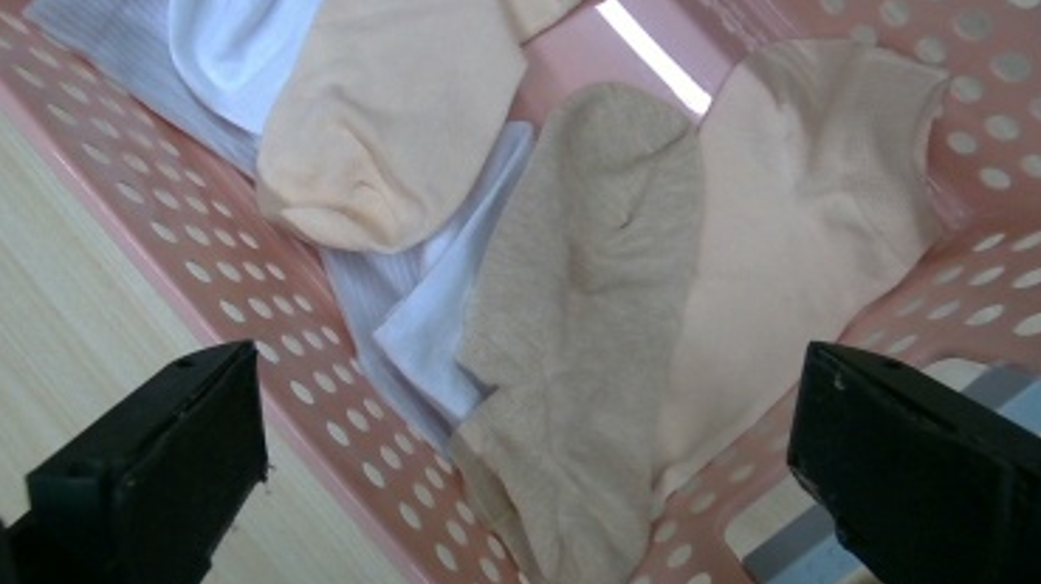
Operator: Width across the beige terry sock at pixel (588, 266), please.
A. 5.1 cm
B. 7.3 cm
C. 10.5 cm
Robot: B.
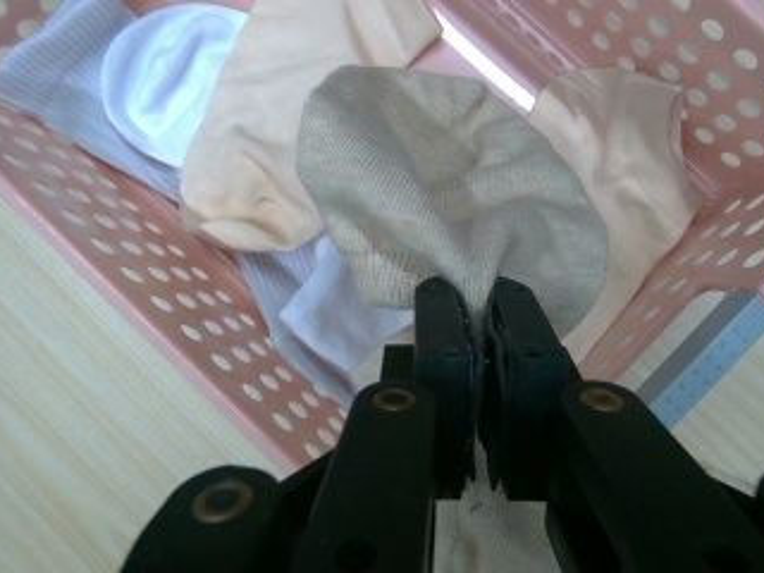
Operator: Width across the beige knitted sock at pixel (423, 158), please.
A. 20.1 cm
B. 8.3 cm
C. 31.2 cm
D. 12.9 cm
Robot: B.
